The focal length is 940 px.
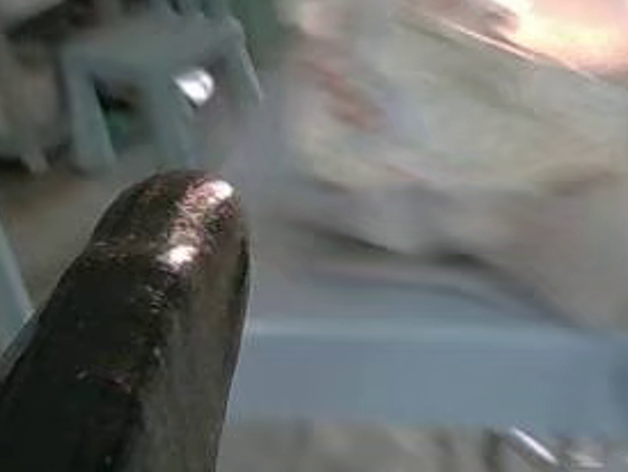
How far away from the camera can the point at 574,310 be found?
28.7 centimetres

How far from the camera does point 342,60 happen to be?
1.294ft

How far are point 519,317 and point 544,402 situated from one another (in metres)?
0.027

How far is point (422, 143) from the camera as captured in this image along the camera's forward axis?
0.396m

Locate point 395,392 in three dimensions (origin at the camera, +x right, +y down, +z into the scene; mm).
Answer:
(27, 51, 310)

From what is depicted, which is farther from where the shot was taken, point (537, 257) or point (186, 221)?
point (537, 257)

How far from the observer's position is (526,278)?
30.0 cm

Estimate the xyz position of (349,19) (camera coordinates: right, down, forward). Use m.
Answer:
(0.015, -0.093, 0.392)

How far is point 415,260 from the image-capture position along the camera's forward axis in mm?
327

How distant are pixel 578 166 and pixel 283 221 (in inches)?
4.57

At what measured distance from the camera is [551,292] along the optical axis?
29.3 cm

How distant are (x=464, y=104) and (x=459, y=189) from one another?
45 mm

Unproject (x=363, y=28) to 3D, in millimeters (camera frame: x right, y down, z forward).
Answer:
(21, -88, 391)

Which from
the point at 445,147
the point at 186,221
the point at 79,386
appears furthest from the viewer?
the point at 445,147

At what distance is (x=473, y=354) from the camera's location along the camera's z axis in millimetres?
295

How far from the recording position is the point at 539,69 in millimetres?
363

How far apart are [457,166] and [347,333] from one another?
10.4 cm

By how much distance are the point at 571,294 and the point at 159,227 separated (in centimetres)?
22.5

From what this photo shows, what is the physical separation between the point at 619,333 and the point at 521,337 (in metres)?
0.030

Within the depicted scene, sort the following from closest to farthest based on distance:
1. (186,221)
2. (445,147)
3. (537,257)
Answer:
(186,221) < (537,257) < (445,147)

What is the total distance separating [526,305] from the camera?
300 mm

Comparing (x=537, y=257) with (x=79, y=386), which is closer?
(x=79, y=386)

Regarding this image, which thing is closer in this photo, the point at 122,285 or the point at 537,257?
the point at 122,285
